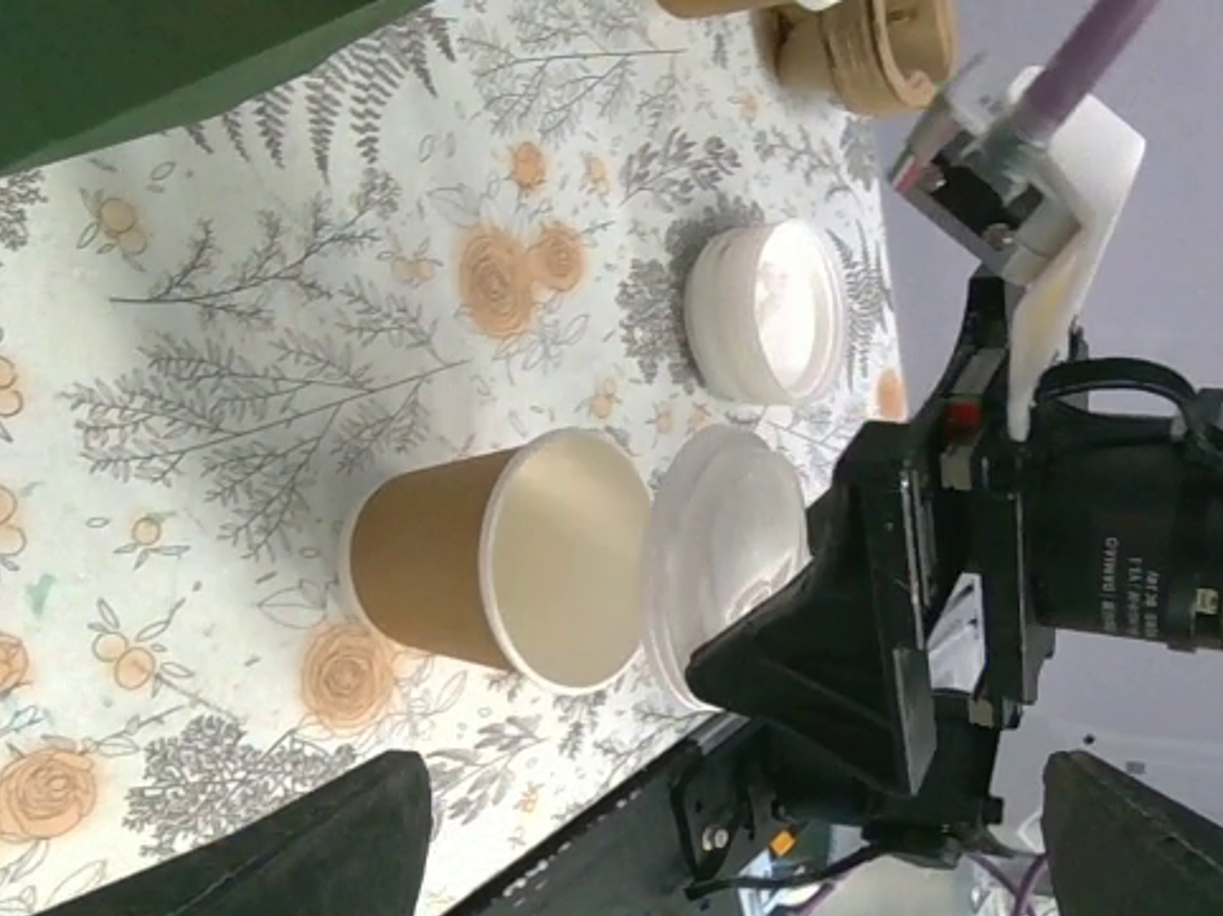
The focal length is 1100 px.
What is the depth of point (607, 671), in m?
0.367
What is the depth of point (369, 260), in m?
0.397
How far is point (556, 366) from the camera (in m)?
0.480
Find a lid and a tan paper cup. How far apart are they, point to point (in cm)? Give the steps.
Lid: pixel (724, 526), depth ≈ 32.9 cm
Tan paper cup: pixel (493, 546), depth ≈ 32.4 cm
Gap across the image ≈ 6.9 cm
Depth gap = 32.9 − 32.4 = 0.5 cm
Total distance = √(gap across the image² + depth gap²) = √(6.9² + 0.5²) = 6.9 cm
